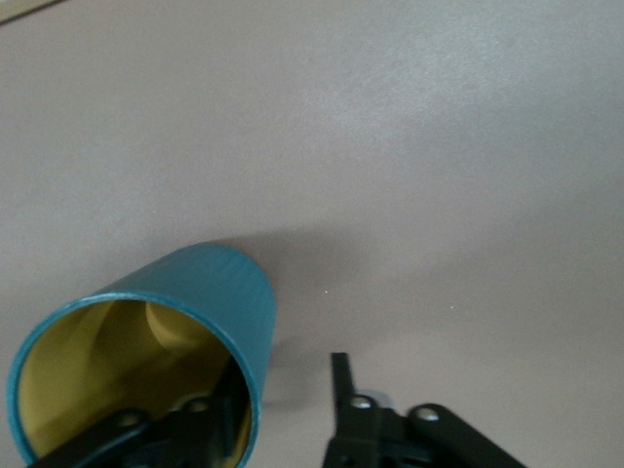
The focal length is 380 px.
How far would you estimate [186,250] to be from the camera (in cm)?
19.0

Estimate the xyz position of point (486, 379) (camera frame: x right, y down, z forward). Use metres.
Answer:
(0.101, 0.085, 0.221)

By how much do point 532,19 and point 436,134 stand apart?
0.074 meters

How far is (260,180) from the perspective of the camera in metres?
0.201

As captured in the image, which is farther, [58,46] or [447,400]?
[447,400]

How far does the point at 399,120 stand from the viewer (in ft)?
0.646

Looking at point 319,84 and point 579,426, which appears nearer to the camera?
point 319,84

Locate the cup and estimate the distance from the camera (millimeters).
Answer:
[210, 292], 139 millimeters

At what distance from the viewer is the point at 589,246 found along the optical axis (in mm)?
209

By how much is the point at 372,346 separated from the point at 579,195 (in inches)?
5.56

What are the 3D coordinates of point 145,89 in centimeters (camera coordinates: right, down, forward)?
(-8.7, -7.5, 19.3)

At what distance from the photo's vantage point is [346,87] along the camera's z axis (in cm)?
19.4

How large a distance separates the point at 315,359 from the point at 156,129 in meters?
0.153

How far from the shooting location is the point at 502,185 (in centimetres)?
20.3

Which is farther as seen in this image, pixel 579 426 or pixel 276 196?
pixel 579 426

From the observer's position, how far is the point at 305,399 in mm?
221

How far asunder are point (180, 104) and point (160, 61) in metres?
0.023

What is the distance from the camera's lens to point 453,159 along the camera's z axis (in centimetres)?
20.1
